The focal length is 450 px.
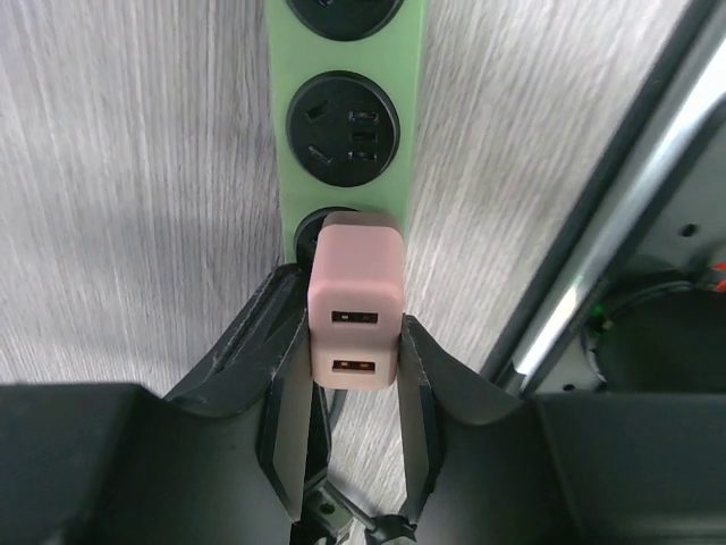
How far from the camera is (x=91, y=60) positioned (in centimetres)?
16.8

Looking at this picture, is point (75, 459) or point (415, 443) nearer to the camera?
point (75, 459)

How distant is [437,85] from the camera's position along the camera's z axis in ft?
0.530

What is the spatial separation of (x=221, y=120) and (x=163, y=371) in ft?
0.554

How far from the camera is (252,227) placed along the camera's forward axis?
205 mm

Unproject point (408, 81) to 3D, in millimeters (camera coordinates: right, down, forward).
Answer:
(13, -57, 133)

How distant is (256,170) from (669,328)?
178 mm

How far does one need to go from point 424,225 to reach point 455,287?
0.038m

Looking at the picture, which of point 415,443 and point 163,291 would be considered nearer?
point 415,443

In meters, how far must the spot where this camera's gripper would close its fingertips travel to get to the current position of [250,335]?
0.036

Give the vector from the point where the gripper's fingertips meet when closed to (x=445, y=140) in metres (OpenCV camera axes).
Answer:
(0.034, -0.069, 0.024)

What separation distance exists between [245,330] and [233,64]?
9.8cm

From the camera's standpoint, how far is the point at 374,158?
0.144 meters

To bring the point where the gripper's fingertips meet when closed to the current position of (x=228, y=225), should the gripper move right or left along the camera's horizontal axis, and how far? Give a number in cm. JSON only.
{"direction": "left", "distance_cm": 6.0}

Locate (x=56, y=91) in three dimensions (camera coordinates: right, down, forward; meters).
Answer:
(-0.123, -0.072, 0.176)

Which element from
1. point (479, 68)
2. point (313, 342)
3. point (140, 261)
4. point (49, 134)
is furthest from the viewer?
point (140, 261)

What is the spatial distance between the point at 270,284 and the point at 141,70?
9.6 centimetres

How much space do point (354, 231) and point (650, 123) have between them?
0.408ft

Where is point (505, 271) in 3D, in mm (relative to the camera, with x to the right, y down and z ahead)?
(65, 0, 206)

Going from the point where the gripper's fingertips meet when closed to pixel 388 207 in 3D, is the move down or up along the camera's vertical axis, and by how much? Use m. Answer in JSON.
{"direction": "up", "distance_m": 0.041}

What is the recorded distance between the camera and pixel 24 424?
0.033 meters

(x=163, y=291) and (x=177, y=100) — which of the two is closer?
(x=177, y=100)

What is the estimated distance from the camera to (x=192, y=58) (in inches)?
6.45

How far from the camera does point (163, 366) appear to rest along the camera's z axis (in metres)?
0.269

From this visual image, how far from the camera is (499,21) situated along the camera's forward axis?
0.148 m

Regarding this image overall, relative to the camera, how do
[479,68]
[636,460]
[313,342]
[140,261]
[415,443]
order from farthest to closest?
1. [140,261]
2. [479,68]
3. [313,342]
4. [415,443]
5. [636,460]

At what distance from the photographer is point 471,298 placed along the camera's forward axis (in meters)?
0.217
